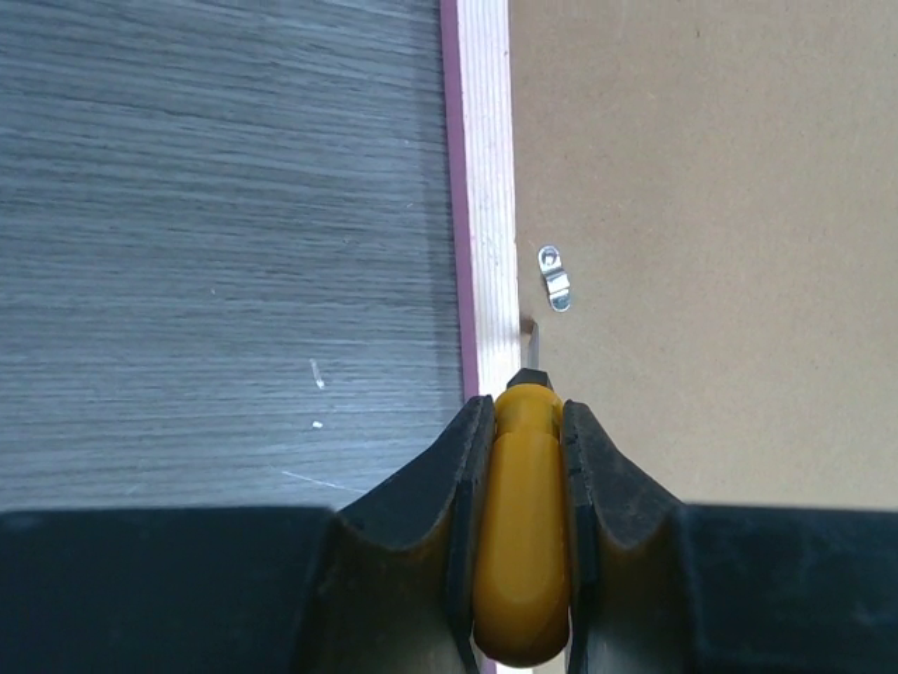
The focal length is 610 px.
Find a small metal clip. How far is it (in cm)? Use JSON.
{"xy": [556, 278], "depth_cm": 21.5}
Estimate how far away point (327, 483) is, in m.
0.210
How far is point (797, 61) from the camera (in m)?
0.228
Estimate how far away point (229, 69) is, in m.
0.169
